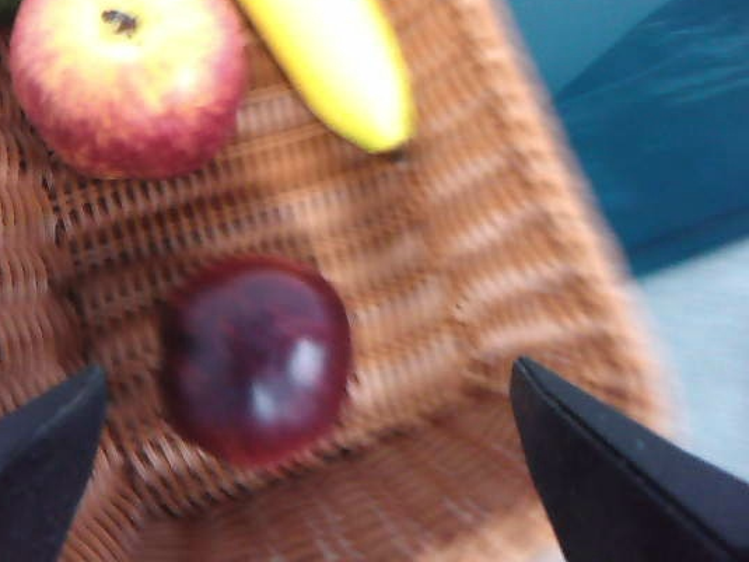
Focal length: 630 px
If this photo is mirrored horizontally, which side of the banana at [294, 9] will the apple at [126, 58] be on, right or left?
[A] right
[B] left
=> A
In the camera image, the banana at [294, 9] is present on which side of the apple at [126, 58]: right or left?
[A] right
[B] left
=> A
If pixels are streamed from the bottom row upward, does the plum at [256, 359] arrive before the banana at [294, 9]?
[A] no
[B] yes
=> B
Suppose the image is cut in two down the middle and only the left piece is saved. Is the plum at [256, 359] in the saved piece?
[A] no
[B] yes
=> B
